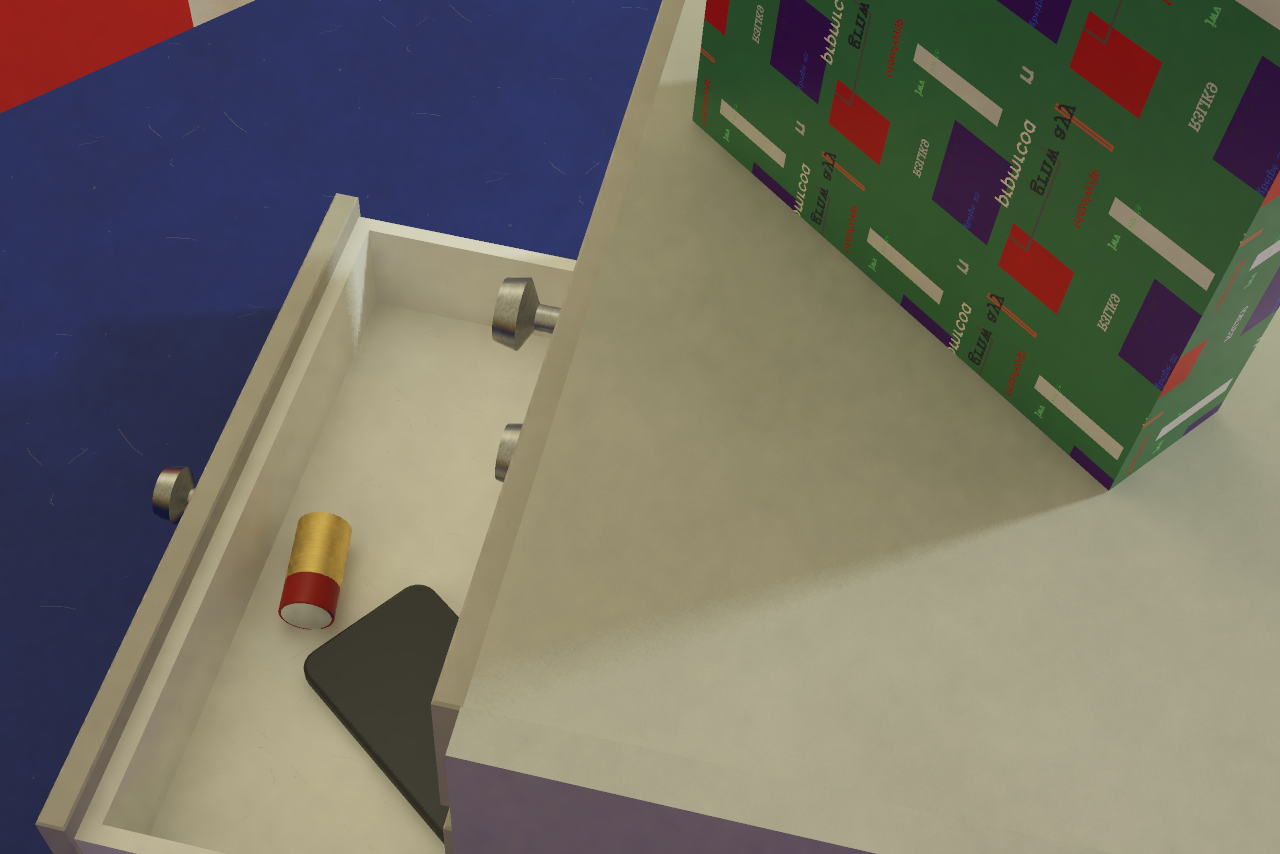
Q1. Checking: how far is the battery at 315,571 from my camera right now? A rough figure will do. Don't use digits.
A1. Seventy-two centimetres

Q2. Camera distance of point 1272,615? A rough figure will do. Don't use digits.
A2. Forty-six centimetres

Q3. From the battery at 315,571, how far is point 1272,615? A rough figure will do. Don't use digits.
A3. Forty-three centimetres

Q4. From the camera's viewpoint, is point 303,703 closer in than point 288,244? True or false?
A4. True

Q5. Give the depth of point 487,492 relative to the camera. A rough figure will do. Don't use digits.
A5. Seventy-nine centimetres

